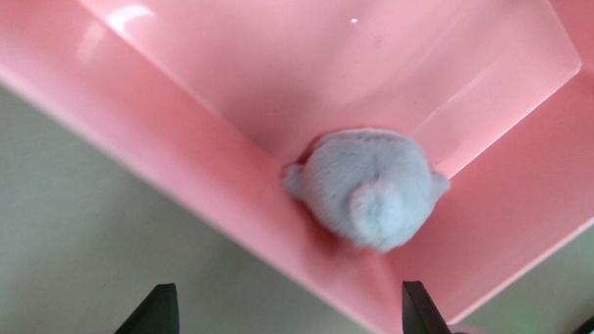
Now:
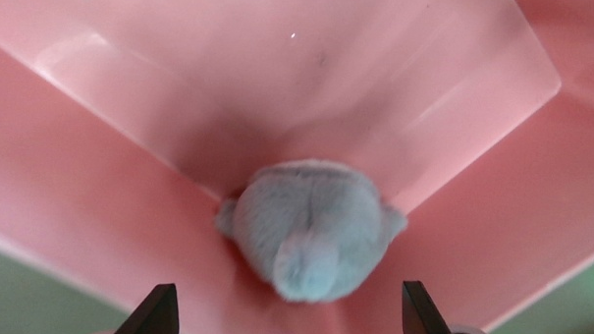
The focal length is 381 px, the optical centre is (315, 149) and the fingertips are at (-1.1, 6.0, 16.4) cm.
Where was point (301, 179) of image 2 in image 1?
[365, 141]
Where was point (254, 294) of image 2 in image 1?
[322, 244]
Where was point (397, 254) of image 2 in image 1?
[439, 214]
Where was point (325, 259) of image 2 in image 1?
[394, 202]
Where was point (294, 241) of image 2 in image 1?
[367, 187]
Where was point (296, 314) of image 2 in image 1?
[354, 264]
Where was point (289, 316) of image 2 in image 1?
[350, 265]
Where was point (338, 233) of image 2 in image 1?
[401, 184]
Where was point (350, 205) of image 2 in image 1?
[408, 162]
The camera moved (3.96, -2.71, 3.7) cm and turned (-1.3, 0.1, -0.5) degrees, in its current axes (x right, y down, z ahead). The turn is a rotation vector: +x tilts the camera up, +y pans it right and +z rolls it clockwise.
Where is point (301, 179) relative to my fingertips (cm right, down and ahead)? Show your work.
In image 1: (365, 141)
Lens distortion: small
Without the rotation = (365, 141) rotated by (1.3, -0.1, 0.5) degrees = (364, 133)
Disparity in x = 364 − 301 = 63 px
Pixels from centre = 364 − 315 = 49 px
Depth = (focal length × move right − pixels from centre × move ahead) ÷ disparity = (381 × 3.96 − 49 × 3.7) ÷ 63 = (1508.76 − 181.3) ÷ 63 = 1327.46 ÷ 63 = 21.1 cm
Right of the camera = (x − centre x) × depth ÷ focal length = (301 − 315) × 21.1 ÷ 381 = -0.8 cm
Down from the camera = (y − centre y) × depth ÷ focal length = (179 − 149) × 21.1 ÷ 381 = 1.7 cm
From the fingertips = (right, down, depth) − fingertips = (-0.8, 1.7, 21.1) − (-1.1, 6.0, 16.4) = (0.3, -4.3, 4.7) cm
Is that point where the fingertips would close? no
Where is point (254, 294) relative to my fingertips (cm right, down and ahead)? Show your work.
In image 1: (322, 244)
Lens distortion: small
Without the rotation = (322, 244) rotated by (1.3, -0.1, 0.5) degrees = (321, 235)
Disparity in x = 321 − 254 = 67 px
Pixels from centre = 321 − 315 = 6 px
Depth = (focal length × move right − pixels from centre × move ahead) ÷ disparity = (381 × 3.96 − 6 × 3.7) ÷ 67 = (1508.76 − 22.2) ÷ 67 = 1486.56 ÷ 67 = 22.2 cm
Right of the camera = (x − centre x) × depth ÷ focal length = (254 − 315) × 22.2 ÷ 381 = -3.6 cm
Down from the camera = (y − centre y) × depth ÷ focal length = (294 − 149) × 22.2 ÷ 381 = 8.4 cm
From the fingertips = (right, down, depth) − fingertips = (-3.6, 8.4, 22.2) − (-1.1, 6.0, 16.4) = (-2.5, 2.4, 5.8) cm
Is that point where the fingertips would close? no
